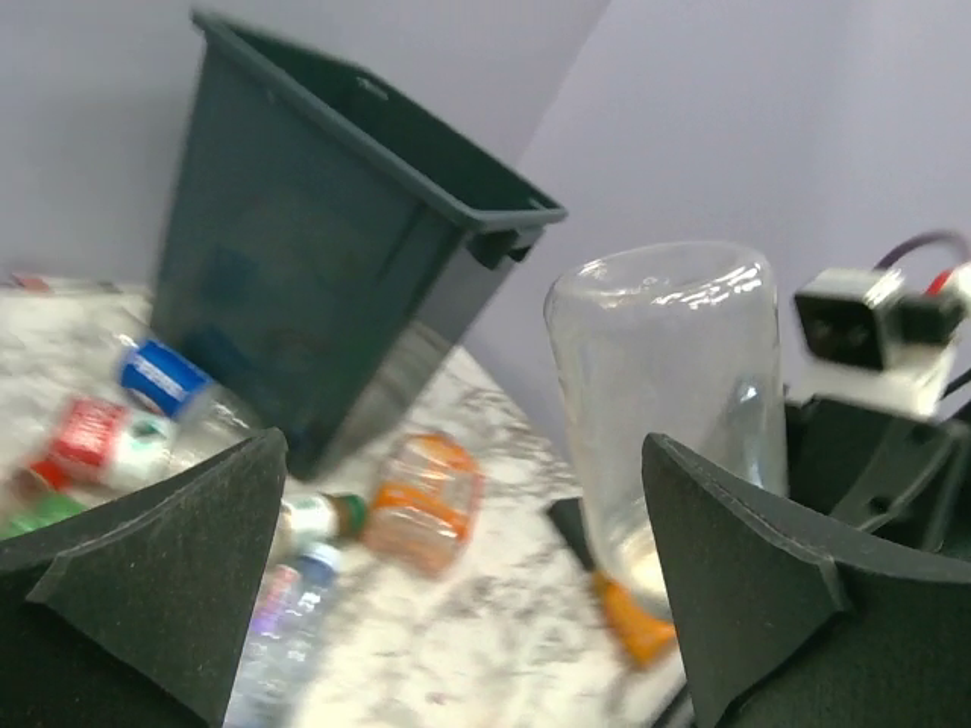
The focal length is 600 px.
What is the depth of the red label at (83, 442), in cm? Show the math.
Physical size ~ 5.9 cm
Endpoints: (72, 469), (101, 401)
Size in the image = sqrt((101 - 72)**2 + (469 - 401)**2) = 74 px
Distance from the camera = focal length * physical size / size in the image = 600 * 5.9 / 74 = 47.8 cm
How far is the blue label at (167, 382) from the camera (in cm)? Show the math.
Physical size ~ 7.5 cm
Endpoints: (129, 355), (192, 400)
Size in the image = sqrt((192 - 129)**2 + (400 - 355)**2) = 77 px
Distance from the camera = focal length * physical size / size in the image = 600 * 7.5 / 77 = 58.4 cm
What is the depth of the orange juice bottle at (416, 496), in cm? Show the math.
Physical size ~ 10.2 cm
Endpoints: (380, 480), (473, 521)
Size in the image = sqrt((473 - 380)**2 + (521 - 480)**2) = 102 px
Distance from the camera = focal length * physical size / size in the image = 600 * 10.2 / 102 = 60.0 cm
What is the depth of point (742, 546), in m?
0.091
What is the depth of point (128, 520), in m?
0.089
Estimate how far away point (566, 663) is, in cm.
61.5
